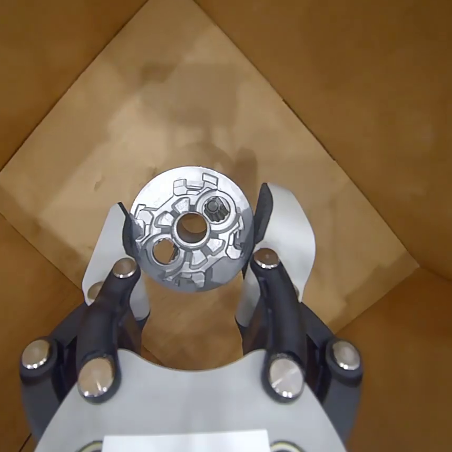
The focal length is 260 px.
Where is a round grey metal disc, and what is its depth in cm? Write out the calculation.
Location: (202, 262)
Endpoints: (186, 166), (200, 291)
Size in pixels = sqrt((200 - 186)^2 + (291 - 166)^2) = 126 px
True size: about 5.7 cm
Distance from the camera = focal length * true size / size in pixels = 260 * 5.7 / 126 = 11.8 cm
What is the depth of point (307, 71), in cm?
12.5
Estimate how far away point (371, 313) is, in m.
0.196
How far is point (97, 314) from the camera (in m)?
0.073
